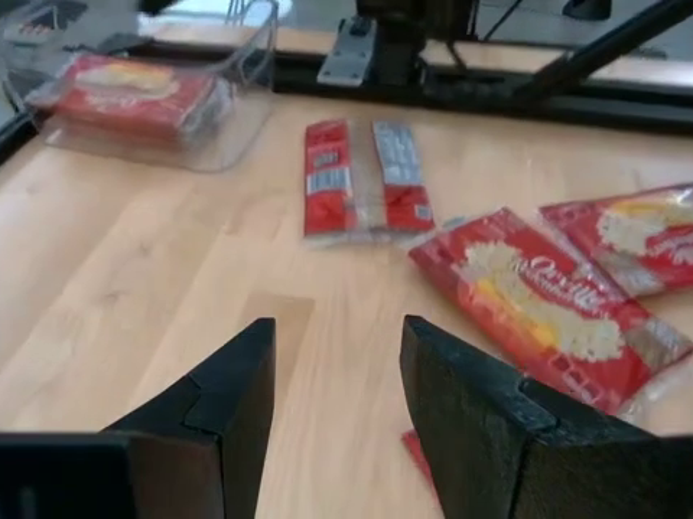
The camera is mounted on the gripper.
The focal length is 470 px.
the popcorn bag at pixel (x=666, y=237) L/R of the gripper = right
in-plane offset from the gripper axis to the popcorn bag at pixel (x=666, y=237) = 265 millimetres right, 44 millimetres down
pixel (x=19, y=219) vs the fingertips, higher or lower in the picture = higher
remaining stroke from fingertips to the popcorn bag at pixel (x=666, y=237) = 236 millimetres
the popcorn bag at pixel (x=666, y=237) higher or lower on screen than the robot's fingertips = higher
